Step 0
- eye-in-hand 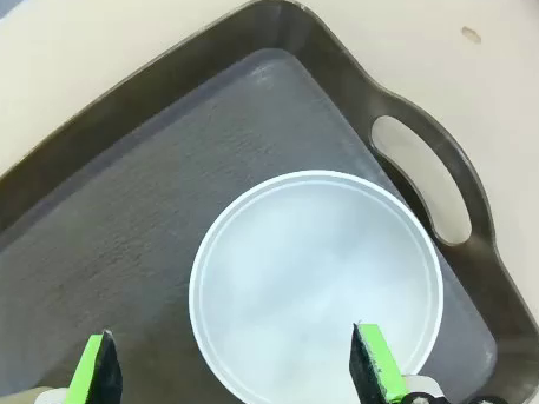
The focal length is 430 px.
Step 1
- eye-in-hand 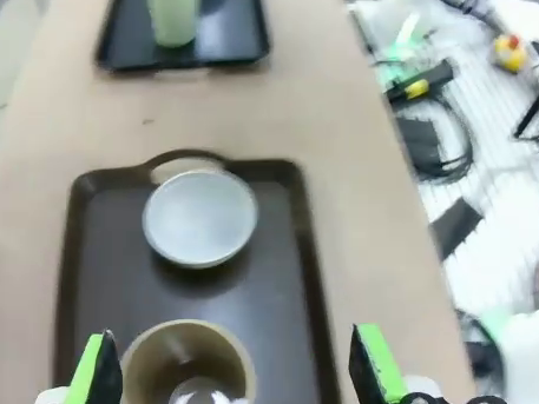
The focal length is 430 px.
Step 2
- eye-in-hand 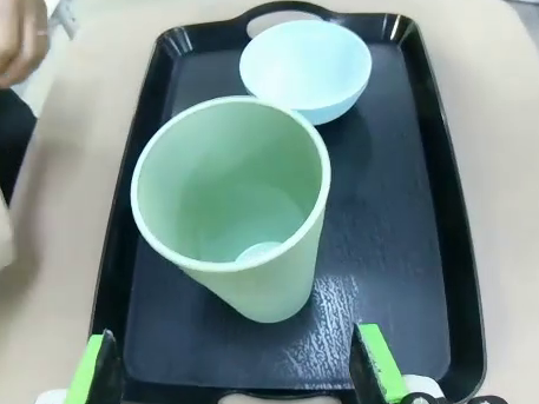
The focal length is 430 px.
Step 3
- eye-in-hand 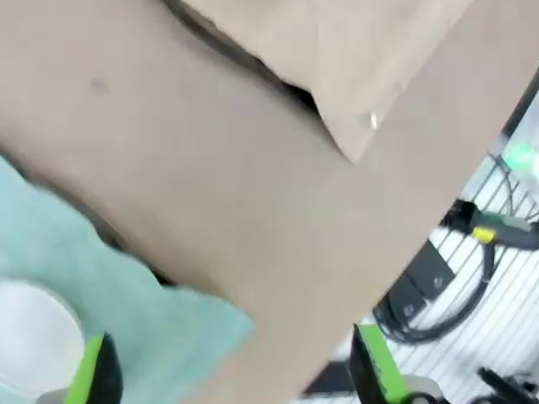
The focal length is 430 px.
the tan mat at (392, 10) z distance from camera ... 39.2 centimeters
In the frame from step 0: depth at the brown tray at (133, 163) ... 25.5 centimeters
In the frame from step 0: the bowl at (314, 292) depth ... 22.2 centimeters
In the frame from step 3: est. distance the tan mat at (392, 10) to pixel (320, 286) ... 29.2 centimeters
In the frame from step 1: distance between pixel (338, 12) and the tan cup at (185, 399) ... 71.3 centimeters
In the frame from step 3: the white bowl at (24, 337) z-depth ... 32.7 centimeters
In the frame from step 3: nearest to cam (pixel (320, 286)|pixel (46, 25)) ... pixel (46, 25)
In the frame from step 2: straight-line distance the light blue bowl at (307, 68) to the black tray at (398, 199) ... 14.5 centimeters
